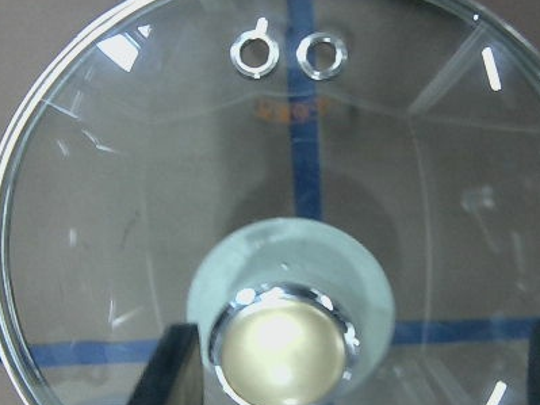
How far ahead along the tool axis is the knob at [280, 347] from the TCP? Answer: Approx. 2.0 centimeters.
Is the target, the knob at [280, 347], left or right of where the fingers are? Answer: Left.
